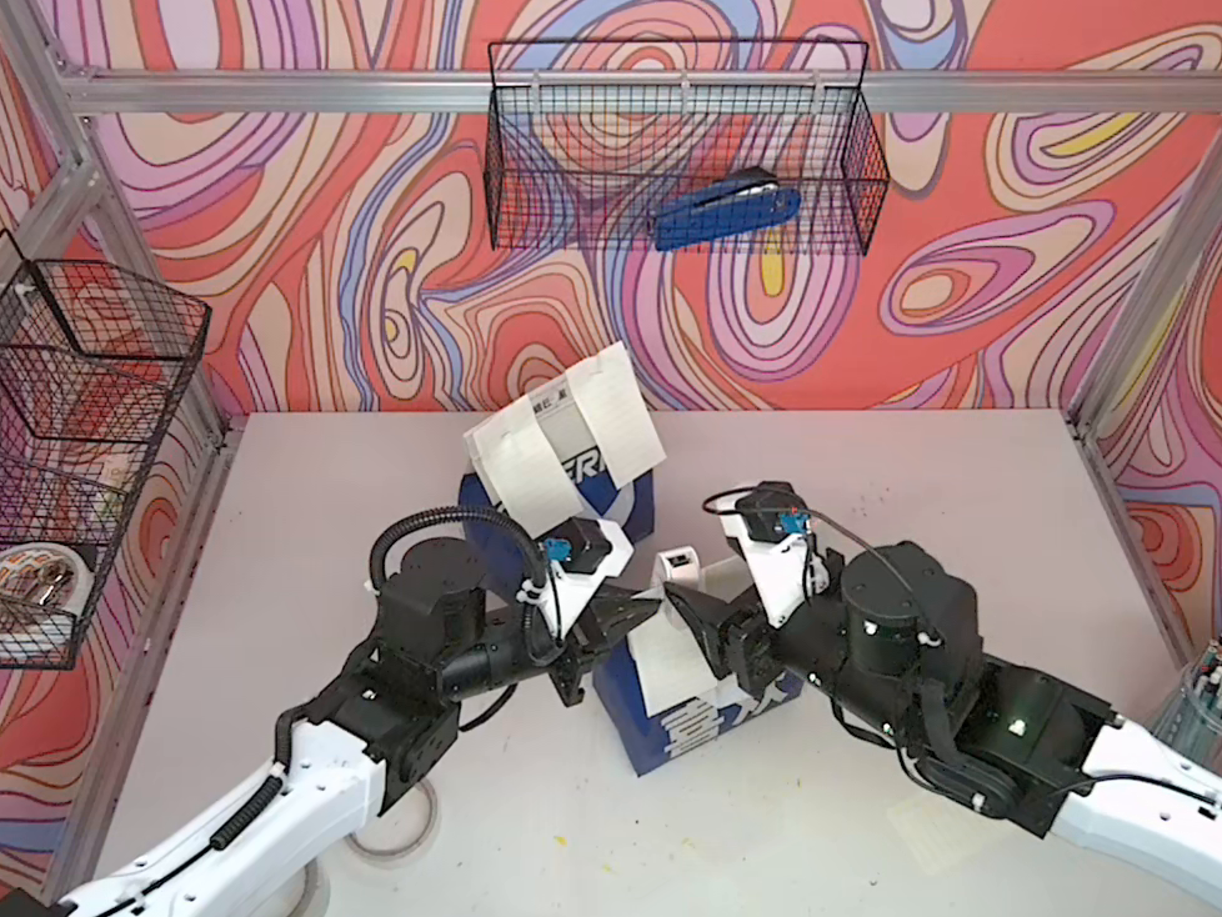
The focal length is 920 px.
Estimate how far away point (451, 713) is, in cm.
61.3
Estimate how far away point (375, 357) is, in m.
1.191
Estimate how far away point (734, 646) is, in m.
0.590
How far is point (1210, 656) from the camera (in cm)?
79.7
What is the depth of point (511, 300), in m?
1.121
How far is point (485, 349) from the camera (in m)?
1.178
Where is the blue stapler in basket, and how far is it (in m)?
(731, 214), 0.924 m
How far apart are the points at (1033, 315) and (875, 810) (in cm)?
65.3
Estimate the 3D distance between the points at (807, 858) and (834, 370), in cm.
63.0
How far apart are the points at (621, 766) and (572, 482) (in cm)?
28.9
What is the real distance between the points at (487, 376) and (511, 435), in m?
0.342
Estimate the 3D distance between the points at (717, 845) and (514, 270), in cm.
68.1
